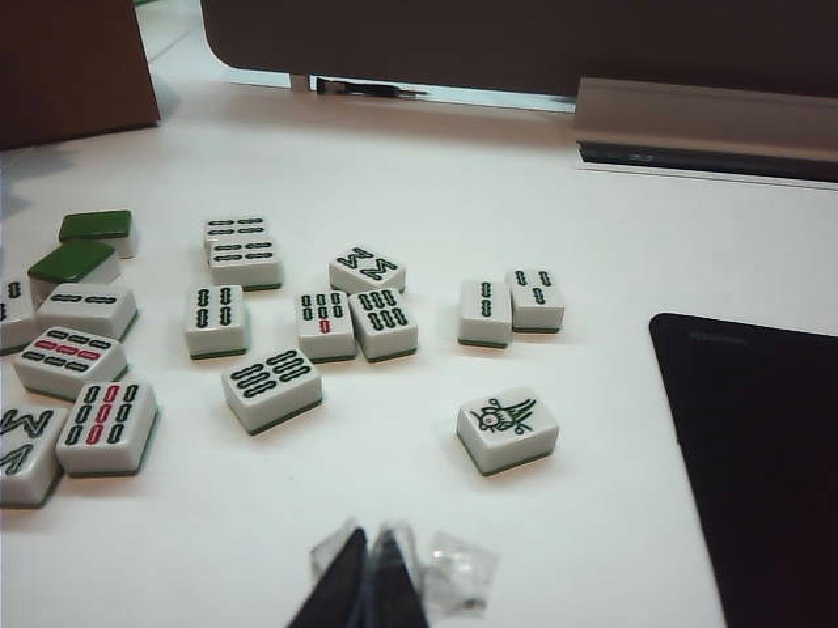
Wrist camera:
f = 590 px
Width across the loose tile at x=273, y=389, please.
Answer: 4.7 cm
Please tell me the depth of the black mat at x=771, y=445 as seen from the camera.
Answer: 32.6 cm
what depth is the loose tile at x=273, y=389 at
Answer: 30.7 cm
